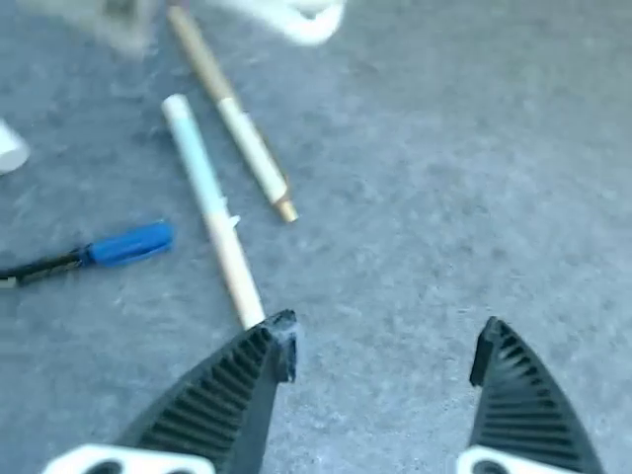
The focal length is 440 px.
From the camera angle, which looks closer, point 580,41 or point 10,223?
point 10,223

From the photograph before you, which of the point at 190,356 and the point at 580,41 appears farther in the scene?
the point at 580,41

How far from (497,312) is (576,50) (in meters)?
0.178

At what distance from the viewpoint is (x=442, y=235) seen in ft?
0.863

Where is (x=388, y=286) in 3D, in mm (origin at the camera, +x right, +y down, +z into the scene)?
(35, 28, 256)

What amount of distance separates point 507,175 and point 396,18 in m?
0.118

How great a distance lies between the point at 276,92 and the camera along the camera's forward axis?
0.851 ft

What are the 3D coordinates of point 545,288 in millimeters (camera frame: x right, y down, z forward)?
(130, 31, 267)

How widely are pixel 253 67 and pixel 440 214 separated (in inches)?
5.49

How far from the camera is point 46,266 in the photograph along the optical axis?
228 millimetres

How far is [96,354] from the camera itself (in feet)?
0.762

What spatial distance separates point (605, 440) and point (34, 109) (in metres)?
0.375

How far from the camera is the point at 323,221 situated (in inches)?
10.02

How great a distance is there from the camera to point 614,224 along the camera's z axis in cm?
27.9

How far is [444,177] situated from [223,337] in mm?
158

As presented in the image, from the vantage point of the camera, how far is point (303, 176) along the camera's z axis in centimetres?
25.6

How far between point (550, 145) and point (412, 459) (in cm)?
20.5

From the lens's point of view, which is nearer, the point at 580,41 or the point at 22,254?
the point at 22,254

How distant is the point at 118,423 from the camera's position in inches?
9.09

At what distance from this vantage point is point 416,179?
265 millimetres

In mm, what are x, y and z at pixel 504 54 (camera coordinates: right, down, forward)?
(111, -115, 282)
